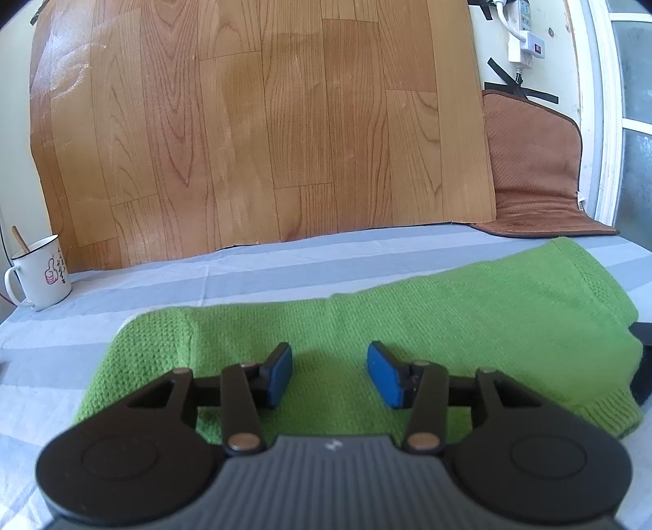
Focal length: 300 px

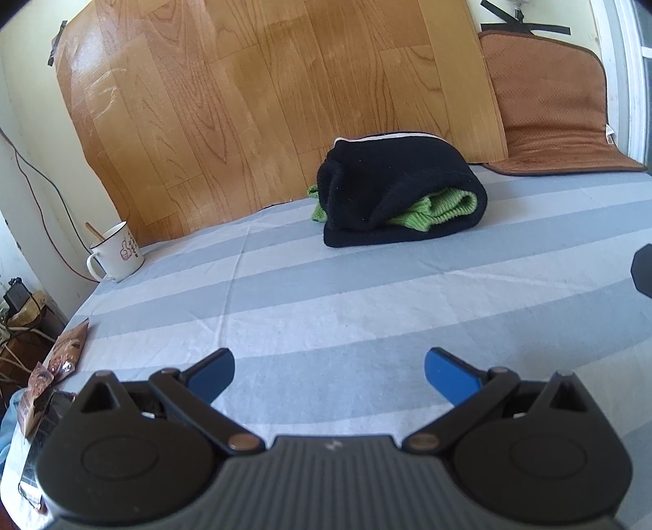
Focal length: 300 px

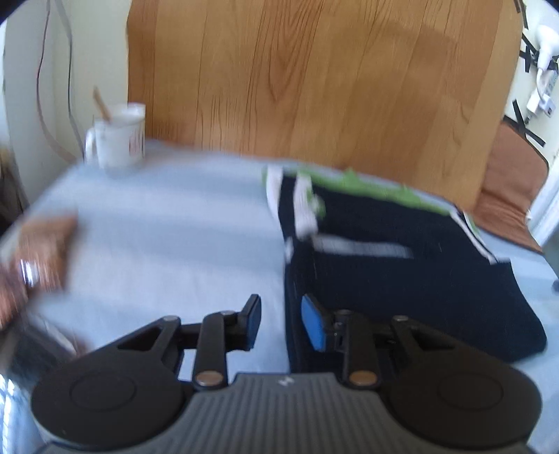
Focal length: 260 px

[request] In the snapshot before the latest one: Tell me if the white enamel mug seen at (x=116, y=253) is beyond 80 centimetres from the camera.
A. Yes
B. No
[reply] B
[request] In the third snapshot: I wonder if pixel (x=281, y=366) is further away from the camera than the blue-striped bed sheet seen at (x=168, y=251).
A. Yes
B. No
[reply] B
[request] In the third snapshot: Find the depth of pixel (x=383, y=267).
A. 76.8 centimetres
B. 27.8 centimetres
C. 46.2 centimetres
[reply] B
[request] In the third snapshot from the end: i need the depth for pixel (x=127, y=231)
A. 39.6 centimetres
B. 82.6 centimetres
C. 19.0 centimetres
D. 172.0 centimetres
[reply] A
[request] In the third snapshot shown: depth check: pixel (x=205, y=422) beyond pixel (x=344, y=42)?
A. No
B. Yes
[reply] A
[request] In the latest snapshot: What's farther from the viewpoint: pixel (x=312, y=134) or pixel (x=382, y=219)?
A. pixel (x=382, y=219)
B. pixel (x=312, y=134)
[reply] B
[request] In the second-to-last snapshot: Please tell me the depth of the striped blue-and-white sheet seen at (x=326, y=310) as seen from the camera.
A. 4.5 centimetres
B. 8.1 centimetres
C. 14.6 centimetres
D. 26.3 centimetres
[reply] D
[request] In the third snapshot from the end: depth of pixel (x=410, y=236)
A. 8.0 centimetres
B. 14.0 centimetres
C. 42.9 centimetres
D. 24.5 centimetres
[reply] C
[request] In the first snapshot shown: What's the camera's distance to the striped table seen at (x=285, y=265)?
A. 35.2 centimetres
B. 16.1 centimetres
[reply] A
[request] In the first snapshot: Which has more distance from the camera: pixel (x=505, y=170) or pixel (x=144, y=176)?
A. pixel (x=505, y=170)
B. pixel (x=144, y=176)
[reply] A
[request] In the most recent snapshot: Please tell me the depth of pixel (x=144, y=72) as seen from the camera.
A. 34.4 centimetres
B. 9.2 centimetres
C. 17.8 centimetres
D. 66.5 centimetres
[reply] A
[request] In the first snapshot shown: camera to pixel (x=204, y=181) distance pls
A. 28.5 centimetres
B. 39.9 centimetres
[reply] B
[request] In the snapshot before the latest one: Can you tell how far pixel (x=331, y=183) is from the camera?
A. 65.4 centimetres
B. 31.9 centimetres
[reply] B
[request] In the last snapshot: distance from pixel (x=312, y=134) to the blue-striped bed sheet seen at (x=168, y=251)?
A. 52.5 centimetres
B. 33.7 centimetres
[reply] B
